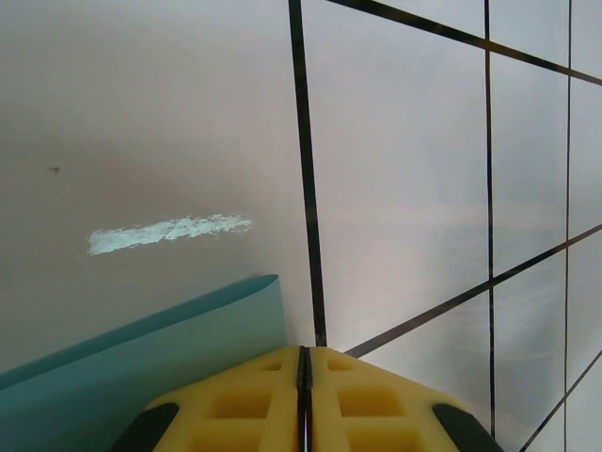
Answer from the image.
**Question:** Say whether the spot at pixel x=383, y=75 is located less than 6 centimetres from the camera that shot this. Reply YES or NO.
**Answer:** NO.

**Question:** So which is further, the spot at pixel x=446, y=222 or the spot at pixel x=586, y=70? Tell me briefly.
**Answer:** the spot at pixel x=586, y=70

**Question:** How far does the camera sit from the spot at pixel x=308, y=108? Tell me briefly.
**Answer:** I'd estimate 9.5 centimetres.

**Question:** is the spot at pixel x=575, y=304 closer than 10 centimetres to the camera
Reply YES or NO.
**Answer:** NO.

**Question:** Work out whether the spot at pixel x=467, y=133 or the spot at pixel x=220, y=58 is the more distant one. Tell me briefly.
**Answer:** The more distant is the spot at pixel x=467, y=133.

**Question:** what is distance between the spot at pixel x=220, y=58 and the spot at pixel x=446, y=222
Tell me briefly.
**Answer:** My estimate is 9.9 centimetres.

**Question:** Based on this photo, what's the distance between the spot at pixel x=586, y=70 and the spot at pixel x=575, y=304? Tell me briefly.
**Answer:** About 14.9 centimetres.

